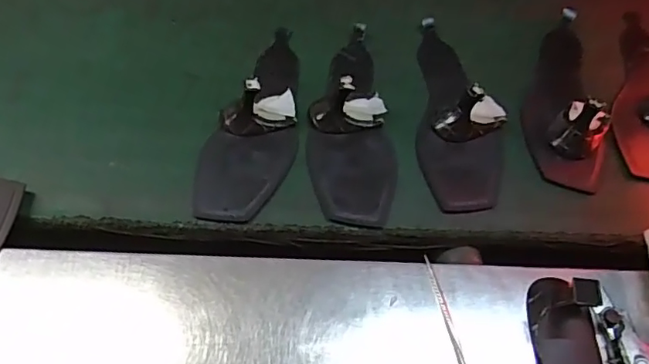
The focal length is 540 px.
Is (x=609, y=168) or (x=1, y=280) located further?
(x=609, y=168)

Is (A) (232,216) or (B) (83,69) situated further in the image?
(B) (83,69)

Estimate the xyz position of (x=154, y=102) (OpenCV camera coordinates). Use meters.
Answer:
(-0.176, -0.082, 0.555)

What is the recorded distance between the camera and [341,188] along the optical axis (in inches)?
19.90

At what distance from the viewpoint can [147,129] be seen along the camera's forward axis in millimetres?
536

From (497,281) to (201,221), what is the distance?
0.261 metres

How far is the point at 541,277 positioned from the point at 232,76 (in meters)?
0.366

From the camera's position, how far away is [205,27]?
617mm

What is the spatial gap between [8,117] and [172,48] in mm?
180

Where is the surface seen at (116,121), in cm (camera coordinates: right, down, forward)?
(-21.0, -6.1, 54.0)

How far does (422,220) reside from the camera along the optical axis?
1.626 ft

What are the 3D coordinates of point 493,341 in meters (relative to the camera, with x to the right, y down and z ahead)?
(0.131, 0.123, 0.415)

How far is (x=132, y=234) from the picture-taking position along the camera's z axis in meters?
0.469

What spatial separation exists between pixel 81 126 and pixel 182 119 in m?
0.099

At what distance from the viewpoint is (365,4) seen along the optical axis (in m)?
0.656

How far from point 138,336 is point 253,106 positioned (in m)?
0.242

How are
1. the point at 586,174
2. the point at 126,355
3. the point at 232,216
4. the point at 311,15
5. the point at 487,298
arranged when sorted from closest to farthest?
the point at 126,355
the point at 487,298
the point at 232,216
the point at 586,174
the point at 311,15

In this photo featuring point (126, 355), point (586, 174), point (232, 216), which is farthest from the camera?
point (586, 174)

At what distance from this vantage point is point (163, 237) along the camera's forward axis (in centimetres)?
47.3

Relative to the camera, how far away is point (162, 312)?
41.1 centimetres

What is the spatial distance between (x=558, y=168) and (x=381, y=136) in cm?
18.1

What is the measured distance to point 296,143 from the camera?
1.746 feet

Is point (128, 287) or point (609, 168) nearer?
point (128, 287)
